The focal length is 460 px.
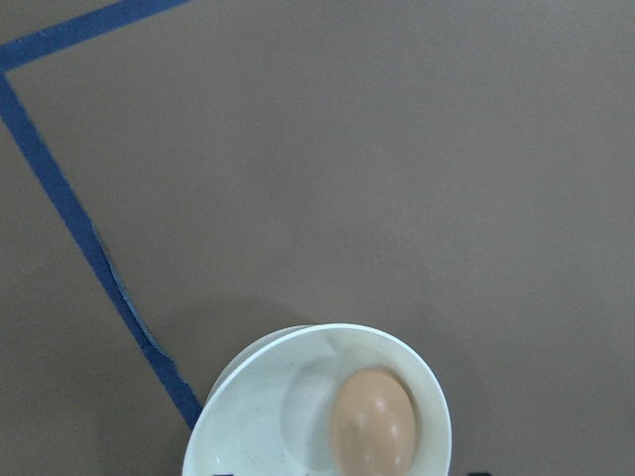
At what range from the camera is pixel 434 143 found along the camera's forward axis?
25.6 cm

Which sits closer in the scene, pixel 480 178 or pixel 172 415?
pixel 172 415

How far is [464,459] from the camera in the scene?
271 mm

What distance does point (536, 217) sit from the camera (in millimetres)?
279

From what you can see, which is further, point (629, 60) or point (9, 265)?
point (629, 60)

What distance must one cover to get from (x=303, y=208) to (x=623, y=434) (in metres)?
0.266

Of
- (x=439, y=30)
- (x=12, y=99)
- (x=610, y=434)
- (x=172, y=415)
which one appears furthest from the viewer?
(x=610, y=434)

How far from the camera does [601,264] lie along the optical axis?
0.967 ft

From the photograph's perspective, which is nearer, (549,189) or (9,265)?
(9,265)

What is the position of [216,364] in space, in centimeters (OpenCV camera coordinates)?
(-5.0, 6.1, 22.6)

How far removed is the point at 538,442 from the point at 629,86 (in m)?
0.234

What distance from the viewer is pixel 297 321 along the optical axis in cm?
23.8

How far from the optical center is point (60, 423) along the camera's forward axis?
20.5cm

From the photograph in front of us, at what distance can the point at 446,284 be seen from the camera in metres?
0.265

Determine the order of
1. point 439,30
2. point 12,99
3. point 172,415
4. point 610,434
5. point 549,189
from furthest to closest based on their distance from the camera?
point 610,434, point 549,189, point 439,30, point 172,415, point 12,99

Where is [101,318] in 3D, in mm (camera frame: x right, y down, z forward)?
(-98, 35, 208)

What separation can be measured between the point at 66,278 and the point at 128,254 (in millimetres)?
27

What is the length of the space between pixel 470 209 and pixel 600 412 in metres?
0.164

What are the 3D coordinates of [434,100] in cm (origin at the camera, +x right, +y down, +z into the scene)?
(6.4, -7.7, 25.4)

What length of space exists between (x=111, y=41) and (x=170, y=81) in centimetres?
2.9

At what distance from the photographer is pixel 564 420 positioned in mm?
290

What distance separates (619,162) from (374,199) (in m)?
0.173

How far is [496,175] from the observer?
10.61 inches
